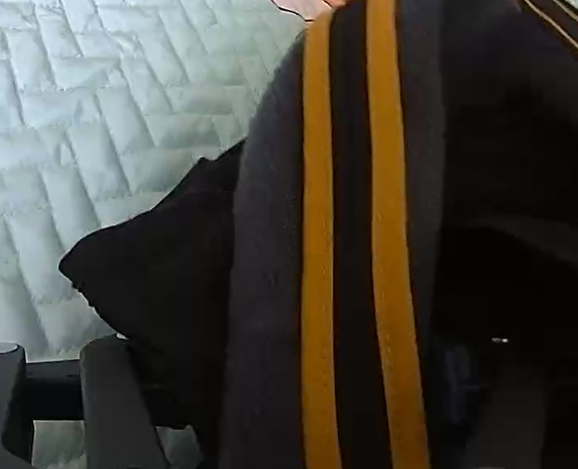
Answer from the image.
- Is point (152, 79) farther from the camera than point (56, 145), or is it the other way around?
- The farther one is point (152, 79).
- Distance between point (56, 145) and point (153, 18) please
Give it in centimeters.
- Roughly 8.2 centimetres.
- how far away is point (51, 239) from the camera in this shot
Give it in centimeters.
- Depth: 18.4 centimetres.
- What's the distance to point (42, 263) from the camera position (centimeters)?
- 17.9 centimetres from the camera.
- Compare point (54, 214) with point (153, 18): which one is closer to the camera?
- Point (54, 214), it seems.
